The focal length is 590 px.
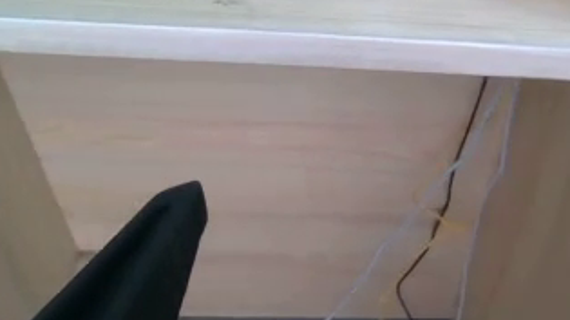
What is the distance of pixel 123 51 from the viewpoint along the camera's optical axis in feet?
1.07

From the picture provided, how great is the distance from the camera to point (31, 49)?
0.34 meters

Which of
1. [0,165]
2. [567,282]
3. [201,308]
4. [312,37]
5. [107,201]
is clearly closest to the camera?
[312,37]

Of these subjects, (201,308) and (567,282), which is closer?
(567,282)

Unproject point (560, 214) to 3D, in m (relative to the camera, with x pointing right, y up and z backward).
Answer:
(0.318, -0.061, -0.648)

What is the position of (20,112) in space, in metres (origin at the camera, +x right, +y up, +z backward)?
(-0.380, 0.064, -0.963)

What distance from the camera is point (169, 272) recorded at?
0.11 metres

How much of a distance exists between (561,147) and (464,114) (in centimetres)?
23.9

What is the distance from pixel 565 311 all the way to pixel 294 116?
1.598 feet

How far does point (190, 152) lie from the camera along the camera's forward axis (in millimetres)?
987

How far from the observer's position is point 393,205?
1.02 m

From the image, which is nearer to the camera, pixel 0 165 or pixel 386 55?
pixel 386 55

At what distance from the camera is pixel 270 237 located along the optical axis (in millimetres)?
1102

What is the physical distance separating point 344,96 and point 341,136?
74 mm

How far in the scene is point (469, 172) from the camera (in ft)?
3.10

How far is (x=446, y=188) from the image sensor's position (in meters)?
0.98

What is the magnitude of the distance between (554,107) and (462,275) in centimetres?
52.8

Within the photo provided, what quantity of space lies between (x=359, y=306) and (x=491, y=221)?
1.280 feet

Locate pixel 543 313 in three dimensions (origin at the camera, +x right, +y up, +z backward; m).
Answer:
(0.319, -0.190, -0.684)

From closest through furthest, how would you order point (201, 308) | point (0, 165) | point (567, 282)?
point (567, 282) < point (0, 165) < point (201, 308)

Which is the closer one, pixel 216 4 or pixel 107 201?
pixel 216 4

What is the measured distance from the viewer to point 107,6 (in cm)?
33.4

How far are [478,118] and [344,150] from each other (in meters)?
0.22
